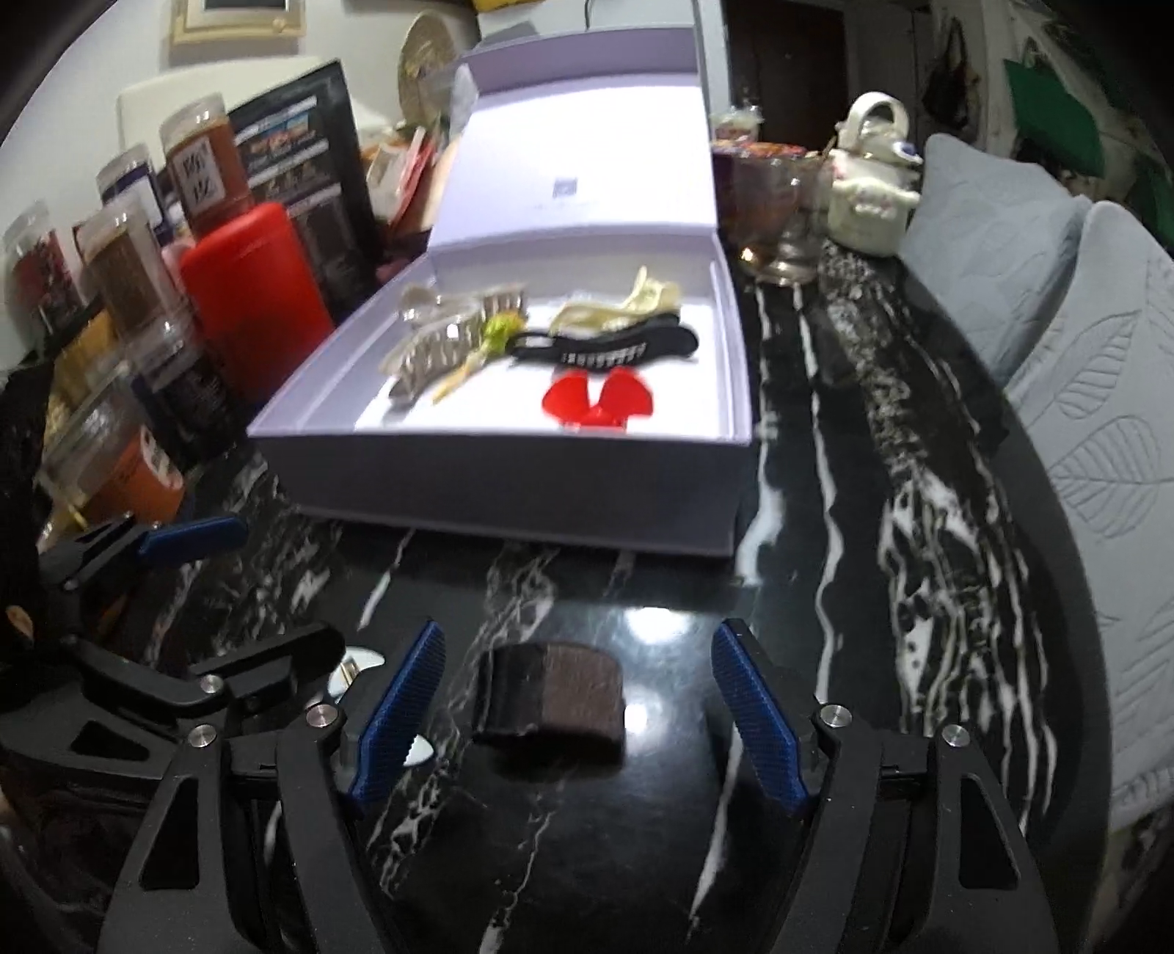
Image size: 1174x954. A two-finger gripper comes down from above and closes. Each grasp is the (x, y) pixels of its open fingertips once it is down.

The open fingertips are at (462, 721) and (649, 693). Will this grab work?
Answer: Yes

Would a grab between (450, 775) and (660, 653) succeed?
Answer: Yes

